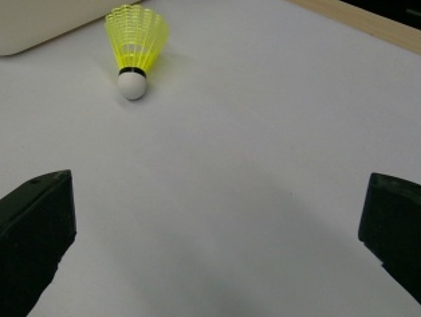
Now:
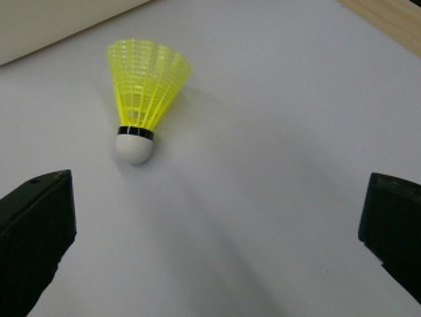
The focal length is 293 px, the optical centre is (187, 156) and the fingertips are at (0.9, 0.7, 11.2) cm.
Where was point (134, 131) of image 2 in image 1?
[131, 69]
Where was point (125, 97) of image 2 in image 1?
[122, 48]
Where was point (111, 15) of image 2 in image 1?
[104, 13]
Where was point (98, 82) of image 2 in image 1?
[97, 57]
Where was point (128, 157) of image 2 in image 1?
[127, 90]
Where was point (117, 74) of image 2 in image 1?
[114, 33]
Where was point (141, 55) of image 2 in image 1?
[132, 16]
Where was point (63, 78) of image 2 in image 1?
[68, 57]
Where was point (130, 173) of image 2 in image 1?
[130, 108]
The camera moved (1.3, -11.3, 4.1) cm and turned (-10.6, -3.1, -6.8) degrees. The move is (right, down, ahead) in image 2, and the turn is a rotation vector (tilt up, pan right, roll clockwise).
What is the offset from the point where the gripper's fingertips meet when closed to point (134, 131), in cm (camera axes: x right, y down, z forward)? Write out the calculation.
Same point in image 1: (131, 69)
Lens distortion: small
Without the rotation = (131, 69) rotated by (10.6, 3.1, 6.8) degrees = (158, 1)
Disparity in y = 1 - 131 = -130 px
Pixels from centre = 1 - 156 = -155 px
Depth = (focal length · move down - pixels from centre · move ahead) / disparity = (293 · (-11.3) - (-155) · 4.1) / (-130) = (-3310.9 - (-635.5)) / (-130) = -2675.4 / (-130) = 20.6 cm
Right of the camera = (x - centre x) · depth / focal length = (134 - 187) · 20.6 / 293 = -3.7 cm
Down from the camera = (y - centre y) · depth / focal length = (131 - 156) · 20.6 / 293 = -1.8 cm
Offset = (right, down, depth) - fingertips = (-3.7, -1.8, 20.6) - (0.9, 0.7, 11.2) = (-4.6, -2.5, 9.4) cm
If I closed now, would that point be between the fingertips? no
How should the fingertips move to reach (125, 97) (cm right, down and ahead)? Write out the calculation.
Same point in image 1: (122, 48)
Lens distortion: small
Without the rotation = (122, 48) rotated by (10.6, 3.1, 6.8) degrees = (151, -24)
Disparity in y = -24 - 97 = -121 px
Pixels from centre = -24 - 156 = -180 px
Depth = (focal length · move down - pixels from centre · move ahead) / disparity = (293 · (-11.3) - (-180) · 4.1) / (-121) = (-3310.9 - (-738)) / (-121) = -2572.9 / (-121) = 21.3 cm
Right of the camera = (x - centre x) · depth / focal length = (125 - 187) · 21.3 / 293 = -4.5 cm
Down from the camera = (y - centre y) · depth / focal length = (97 - 156) · 21.3 / 293 = -4.3 cm
Offset = (right, down, depth) - fingertips = (-4.5, -4.3, 21.3) - (0.9, 0.7, 11.2) = (-5.4, -5.0, 10.1) cm
If I closed now, would that point be between the fingertips? no
